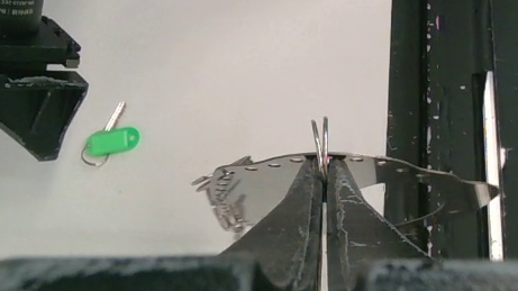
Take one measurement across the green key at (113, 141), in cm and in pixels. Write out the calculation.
Real span ≈ 4.8 cm
Opposite edges: (86, 146), (139, 138)
Span in the image = √((139 − 86)² + (146 − 138)²) = 54 px
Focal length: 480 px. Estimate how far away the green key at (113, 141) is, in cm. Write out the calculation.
Distance from the camera = focal length × real span / span in the image = 480 × 4.8 / 54 = 42.7 cm
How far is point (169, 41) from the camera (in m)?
0.482
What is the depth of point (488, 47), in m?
0.450
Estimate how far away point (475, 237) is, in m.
0.386
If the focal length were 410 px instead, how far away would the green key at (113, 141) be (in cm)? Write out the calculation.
Distance from the camera = focal length × real span / span in the image = 410 × 4.8 / 54 = 36.4 cm
